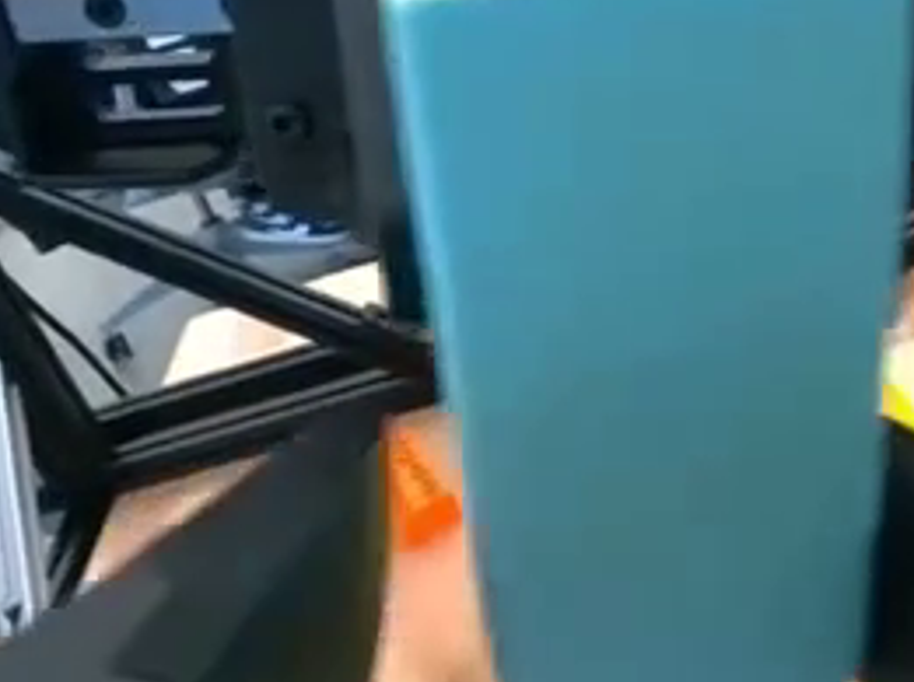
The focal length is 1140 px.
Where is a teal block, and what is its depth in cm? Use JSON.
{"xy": [653, 8], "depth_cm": 6.5}
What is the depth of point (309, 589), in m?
0.076
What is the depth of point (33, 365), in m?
0.627
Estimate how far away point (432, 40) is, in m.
0.065
